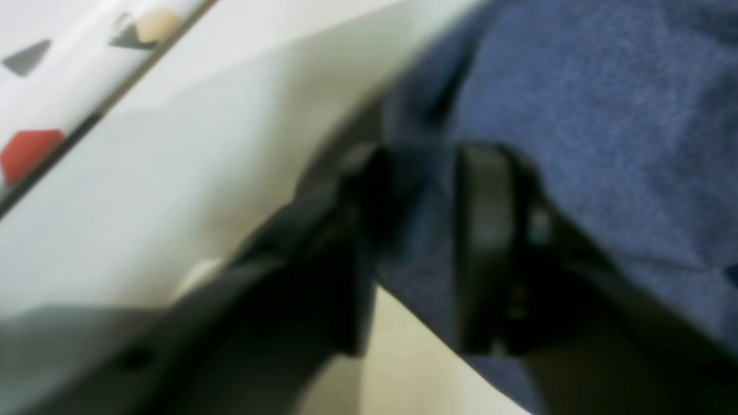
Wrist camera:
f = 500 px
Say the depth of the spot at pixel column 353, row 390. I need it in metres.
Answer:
About 0.181 m
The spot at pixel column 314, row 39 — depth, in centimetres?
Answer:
About 15.8 cm
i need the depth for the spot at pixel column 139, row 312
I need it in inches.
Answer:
About 5.8 in
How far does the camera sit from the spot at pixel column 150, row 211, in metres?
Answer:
About 0.145 m
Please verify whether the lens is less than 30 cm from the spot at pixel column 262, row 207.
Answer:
Yes
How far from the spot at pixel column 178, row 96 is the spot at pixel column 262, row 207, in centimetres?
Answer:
About 3.9 cm
